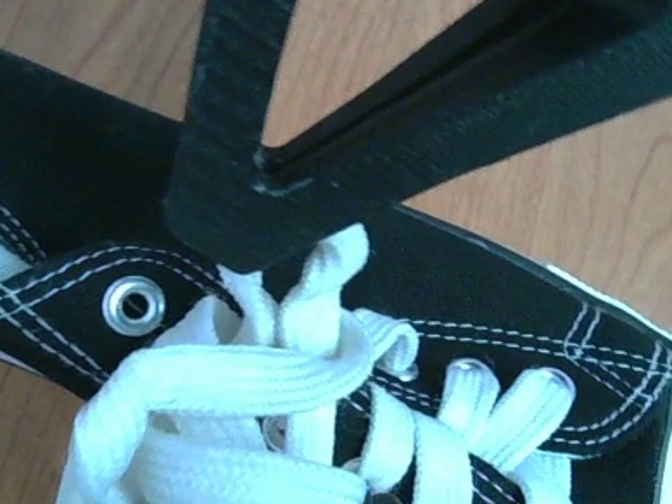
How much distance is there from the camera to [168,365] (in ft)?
0.289

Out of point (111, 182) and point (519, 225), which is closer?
point (111, 182)

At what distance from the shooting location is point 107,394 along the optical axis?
8.6cm

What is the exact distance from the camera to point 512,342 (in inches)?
5.75

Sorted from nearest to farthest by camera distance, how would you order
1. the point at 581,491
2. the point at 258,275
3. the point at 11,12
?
1. the point at 258,275
2. the point at 581,491
3. the point at 11,12

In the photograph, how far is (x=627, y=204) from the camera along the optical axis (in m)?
0.202

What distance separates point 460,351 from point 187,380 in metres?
0.072

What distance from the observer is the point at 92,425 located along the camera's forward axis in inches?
3.33

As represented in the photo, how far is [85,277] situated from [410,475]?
2.54 inches

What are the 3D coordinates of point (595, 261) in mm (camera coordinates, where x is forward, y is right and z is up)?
(194, 72, -3)

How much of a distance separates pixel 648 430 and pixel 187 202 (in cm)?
10.4

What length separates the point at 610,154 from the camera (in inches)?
8.13

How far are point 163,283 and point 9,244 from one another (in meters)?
0.040

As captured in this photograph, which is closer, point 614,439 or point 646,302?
point 614,439

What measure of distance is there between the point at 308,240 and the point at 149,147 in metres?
0.070

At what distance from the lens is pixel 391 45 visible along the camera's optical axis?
20.4 centimetres

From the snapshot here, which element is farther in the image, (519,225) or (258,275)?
(519,225)

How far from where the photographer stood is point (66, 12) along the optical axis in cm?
18.6

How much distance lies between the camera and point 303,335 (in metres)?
0.101

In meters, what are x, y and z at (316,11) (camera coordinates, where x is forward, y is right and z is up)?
(0.202, -0.006, 0.071)

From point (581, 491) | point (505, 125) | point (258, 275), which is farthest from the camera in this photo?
point (581, 491)

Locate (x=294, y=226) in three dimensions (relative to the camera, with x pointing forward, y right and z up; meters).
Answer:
(0.091, -0.006, 0.003)
